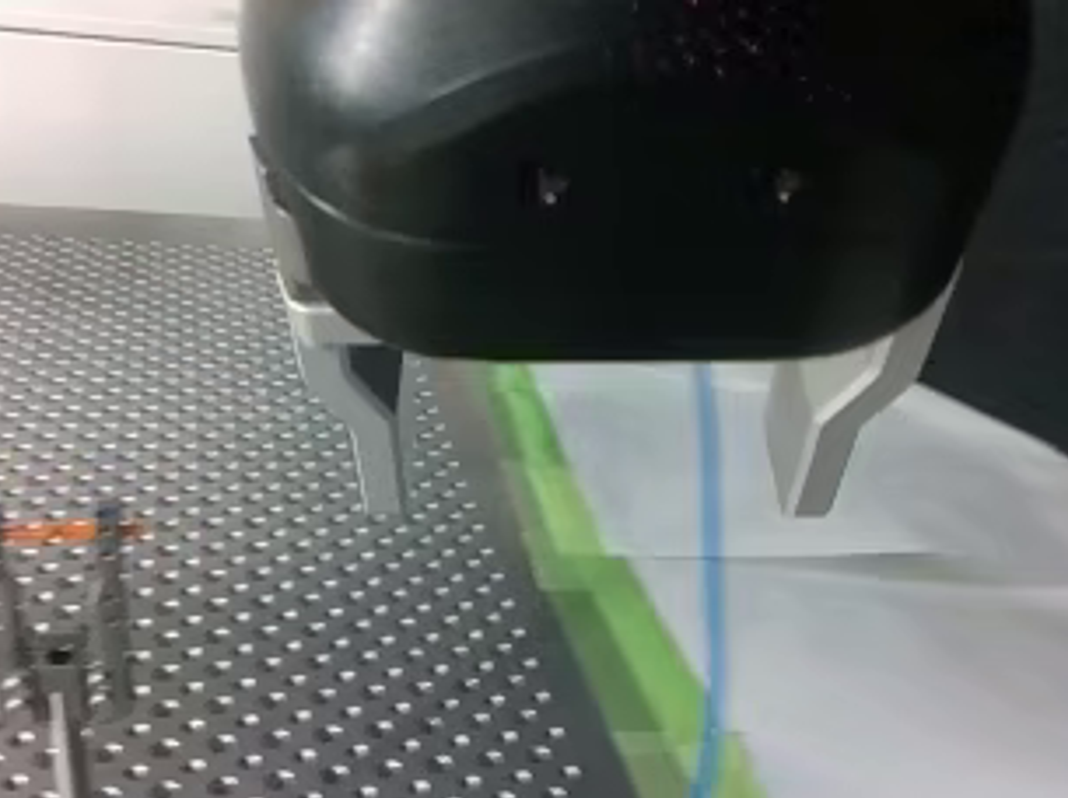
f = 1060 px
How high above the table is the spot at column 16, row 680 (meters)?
~0.117 meters
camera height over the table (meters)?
~0.314 meters
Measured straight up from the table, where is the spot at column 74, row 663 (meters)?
~0.123 meters
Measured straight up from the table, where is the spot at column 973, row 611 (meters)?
~0.000 meters
